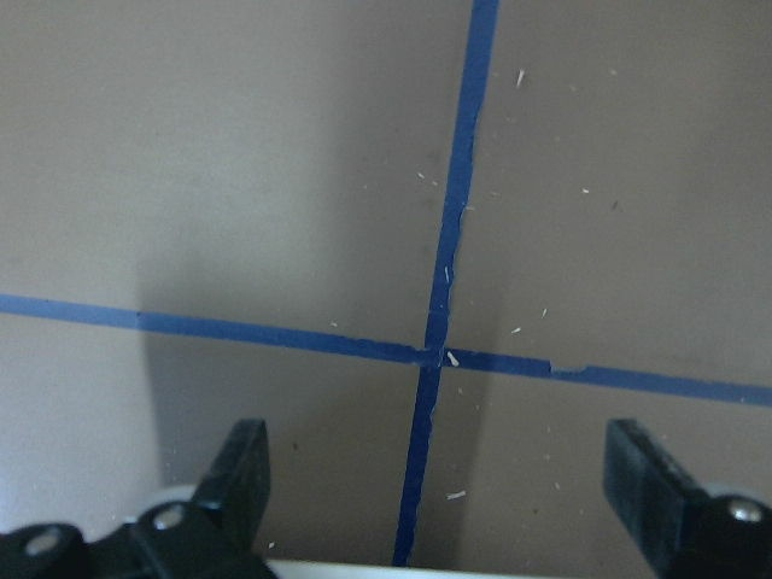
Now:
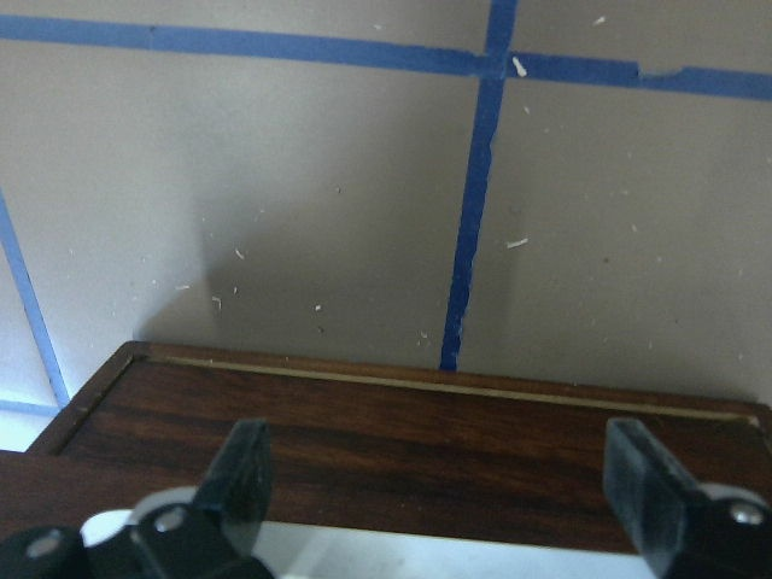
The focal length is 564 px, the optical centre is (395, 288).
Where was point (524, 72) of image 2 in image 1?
[457, 363]
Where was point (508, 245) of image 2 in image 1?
[448, 496]
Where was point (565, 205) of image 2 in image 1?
[496, 466]
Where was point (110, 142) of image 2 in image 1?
[87, 398]
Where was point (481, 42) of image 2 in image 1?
[422, 340]
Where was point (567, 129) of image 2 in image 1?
[495, 407]
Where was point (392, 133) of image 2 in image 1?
[345, 403]
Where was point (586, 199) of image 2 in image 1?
[515, 462]
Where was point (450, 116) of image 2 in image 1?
[395, 393]
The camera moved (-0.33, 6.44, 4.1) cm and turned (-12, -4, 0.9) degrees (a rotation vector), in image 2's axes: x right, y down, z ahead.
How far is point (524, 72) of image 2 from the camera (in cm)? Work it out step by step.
In image 1: (457, 363)
Lens distortion: small
Without the rotation = (457, 363) rotated by (12, 4, -0.9) degrees = (497, 243)
Disparity in y = 243 - 72 = 171 px
Pixels from centre = 243 - 288 = -45 px
Depth = (focal length * move down - pixels from centre * move ahead) / disparity = (564 * 6.44 - (-45) * 4.1) / 171 = (3632.16 - (-184.5)) / 171 = 3816.66 / 171 = 22.3 cm
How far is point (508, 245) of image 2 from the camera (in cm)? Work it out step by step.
In image 1: (448, 496)
Lens distortion: small
Without the rotation = (448, 496) rotated by (12, 4, -0.9) degrees = (487, 370)
Disparity in y = 370 - 245 = 125 px
Pixels from centre = 370 - 288 = 82 px
Depth = (focal length * move down - pixels from centre * move ahead) / disparity = (564 * 6.44 - 82 * 4.1) / 125 = (3632.16 - 336.2) / 125 = 3295.96 / 125 = 26.4 cm
